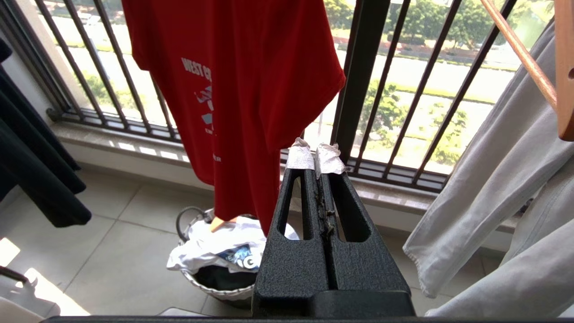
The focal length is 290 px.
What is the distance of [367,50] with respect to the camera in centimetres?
87.0

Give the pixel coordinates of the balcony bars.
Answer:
(419, 89)

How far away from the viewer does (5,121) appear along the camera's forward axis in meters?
0.734
